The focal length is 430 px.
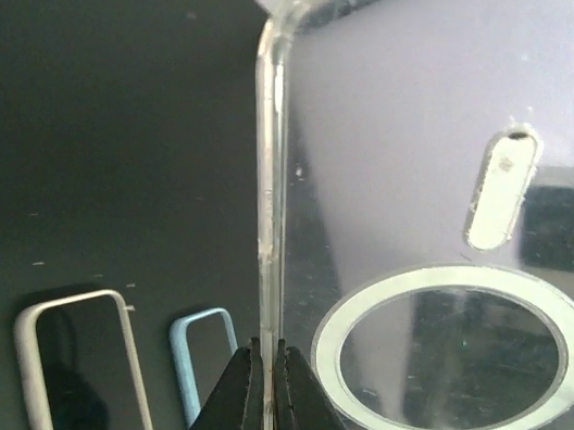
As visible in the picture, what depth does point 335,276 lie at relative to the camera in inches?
3.23

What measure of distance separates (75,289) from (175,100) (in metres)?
0.239

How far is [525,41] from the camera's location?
2.86 inches

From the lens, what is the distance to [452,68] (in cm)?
7.1

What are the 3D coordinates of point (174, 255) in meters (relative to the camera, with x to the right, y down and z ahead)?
(-0.102, 0.037, 0.380)

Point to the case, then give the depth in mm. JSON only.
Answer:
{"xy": [406, 153], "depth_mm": 75}

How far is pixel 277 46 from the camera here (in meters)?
0.066

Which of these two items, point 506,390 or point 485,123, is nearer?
point 485,123

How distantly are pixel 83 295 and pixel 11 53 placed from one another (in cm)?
17.2

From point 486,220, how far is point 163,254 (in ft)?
1.058

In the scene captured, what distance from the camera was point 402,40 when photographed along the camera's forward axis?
0.068m

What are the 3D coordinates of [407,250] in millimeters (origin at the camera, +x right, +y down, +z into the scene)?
(23, 7, 83)

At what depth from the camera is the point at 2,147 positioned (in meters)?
0.257

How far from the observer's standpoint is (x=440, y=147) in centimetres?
7.5

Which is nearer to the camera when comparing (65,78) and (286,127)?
(286,127)

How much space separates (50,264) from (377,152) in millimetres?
260

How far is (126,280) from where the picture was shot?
0.322 m

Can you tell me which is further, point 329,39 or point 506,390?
point 506,390
